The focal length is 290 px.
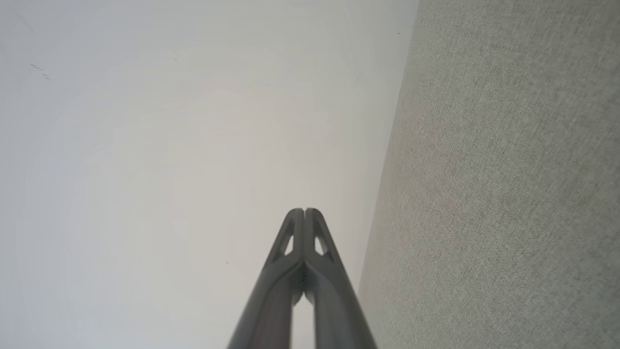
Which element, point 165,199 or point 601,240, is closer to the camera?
point 601,240

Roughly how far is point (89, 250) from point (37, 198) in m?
0.168

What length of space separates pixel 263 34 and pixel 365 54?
19.1cm

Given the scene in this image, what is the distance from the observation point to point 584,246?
0.426 ft

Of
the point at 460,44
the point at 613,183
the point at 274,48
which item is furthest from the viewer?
the point at 274,48

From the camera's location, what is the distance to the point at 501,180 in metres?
0.179

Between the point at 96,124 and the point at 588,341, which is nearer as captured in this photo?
the point at 588,341

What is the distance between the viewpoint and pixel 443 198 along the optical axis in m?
0.242

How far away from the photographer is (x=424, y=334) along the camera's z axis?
277 millimetres

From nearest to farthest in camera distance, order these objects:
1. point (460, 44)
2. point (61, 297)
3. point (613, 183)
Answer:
point (613, 183)
point (460, 44)
point (61, 297)

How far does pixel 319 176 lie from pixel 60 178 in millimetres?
555

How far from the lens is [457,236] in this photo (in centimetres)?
22.4

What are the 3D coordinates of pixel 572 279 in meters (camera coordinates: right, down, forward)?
(0.122, 0.049, 0.136)

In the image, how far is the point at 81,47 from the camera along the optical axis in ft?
1.575

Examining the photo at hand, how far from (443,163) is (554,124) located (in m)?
0.102

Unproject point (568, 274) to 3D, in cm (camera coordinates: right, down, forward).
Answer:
(12.1, 4.7, 13.8)

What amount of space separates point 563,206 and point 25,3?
72.7 cm

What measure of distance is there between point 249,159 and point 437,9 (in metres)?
0.448

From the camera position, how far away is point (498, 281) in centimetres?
18.3

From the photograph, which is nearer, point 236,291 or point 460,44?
point 460,44

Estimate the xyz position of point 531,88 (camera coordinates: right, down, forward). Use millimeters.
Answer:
(119, -46, 157)

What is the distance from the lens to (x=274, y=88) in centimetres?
55.6

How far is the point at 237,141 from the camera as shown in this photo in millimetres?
599
